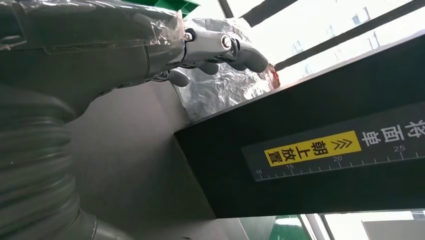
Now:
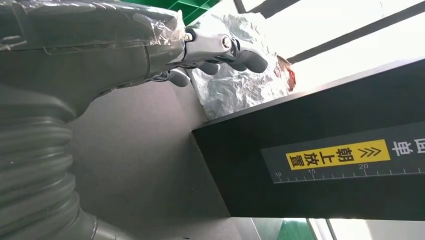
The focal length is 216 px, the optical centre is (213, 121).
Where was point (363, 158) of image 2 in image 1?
[336, 150]
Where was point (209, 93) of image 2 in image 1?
[192, 95]
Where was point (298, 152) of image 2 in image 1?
[276, 148]
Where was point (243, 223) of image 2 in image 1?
[230, 225]
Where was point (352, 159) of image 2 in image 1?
[326, 152]
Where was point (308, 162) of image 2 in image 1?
[286, 158]
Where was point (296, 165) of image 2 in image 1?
[275, 161]
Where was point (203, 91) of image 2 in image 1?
[185, 94]
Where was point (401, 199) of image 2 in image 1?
[375, 189]
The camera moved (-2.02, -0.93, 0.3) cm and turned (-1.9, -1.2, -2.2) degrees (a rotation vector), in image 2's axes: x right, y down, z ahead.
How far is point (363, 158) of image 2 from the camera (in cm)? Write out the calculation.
Same point in image 1: (336, 150)
Lens distortion: small
With the camera's turn undone = (336, 150) rotated by (1.9, 1.2, 2.2) degrees = (340, 148)
Parallax in x = 340 − 363 = -23 px
Pixels from centre = 340 − 213 = 127 px
Depth = (focal length × move right − pixels from centre × move ahead) / parallax = (216 × (-2.02) − 127 × 0.3) / (-23) = (-436.32 − 38.1) / (-23) = -474.42 / (-23) = 20.6 cm
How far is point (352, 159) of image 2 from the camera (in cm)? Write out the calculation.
Same point in image 1: (326, 152)
Lens distortion: small
With the camera's turn undone = (326, 152) rotated by (1.9, 1.2, 2.2) degrees = (330, 149)
Parallax in x = 330 − 352 = -22 px
Pixels from centre = 330 − 213 = 117 px
Depth = (focal length × move right − pixels from centre × move ahead) / parallax = (216 × (-2.02) − 117 × 0.3) / (-22) = (-436.32 − 35.1) / (-22) = -471.42 / (-22) = 21.4 cm
